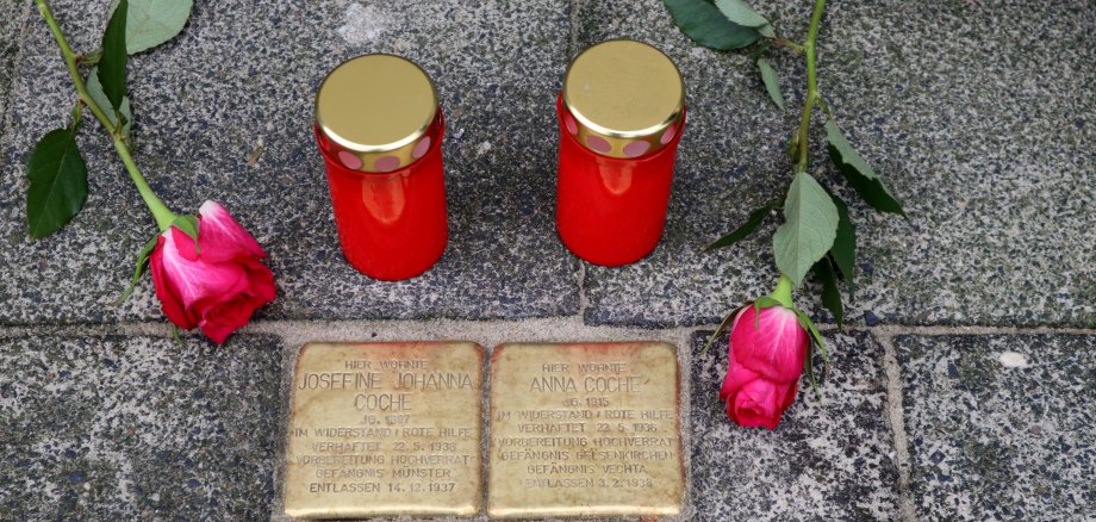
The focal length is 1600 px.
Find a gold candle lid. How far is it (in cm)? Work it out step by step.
Location: (377, 112)
Endpoints: (316, 120), (436, 105)
Size in the image = √((436 − 316)² + (120 − 105)²) = 121 px
Physical size ≈ 6.0 cm
Distance = focal length × physical size ÷ size in the image = 1600 × 6.0 ÷ 121 = 79.3 cm
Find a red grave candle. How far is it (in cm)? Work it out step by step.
Location: (385, 165)
Endpoints: (368, 55), (399, 279)
Size in the image = √((399 − 368)² + (279 − 55)²) = 226 px
Physical size ≈ 11.4 cm
Distance = focal length × physical size ÷ size in the image = 1600 × 11.4 ÷ 226 = 80.7 cm
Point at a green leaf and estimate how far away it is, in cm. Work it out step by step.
Location: (804, 228)
Endpoints: (794, 281), (814, 179)
Size in the image = √((814 − 794)² + (281 − 179)²) = 104 px
Physical size ≈ 5.6 cm
Distance = focal length × physical size ÷ size in the image = 1600 × 5.6 ÷ 104 = 86.2 cm
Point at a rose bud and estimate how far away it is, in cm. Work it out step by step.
Location: (211, 274)
Endpoints: (198, 210), (229, 334)
Size in the image = √((229 − 198)² + (334 − 210)²) = 128 px
Physical size ≈ 6.6 cm
Distance = focal length × physical size ÷ size in the image = 1600 × 6.6 ÷ 128 = 82.5 cm
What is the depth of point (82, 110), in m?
0.941
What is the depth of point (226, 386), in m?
0.874
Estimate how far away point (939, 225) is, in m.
0.924
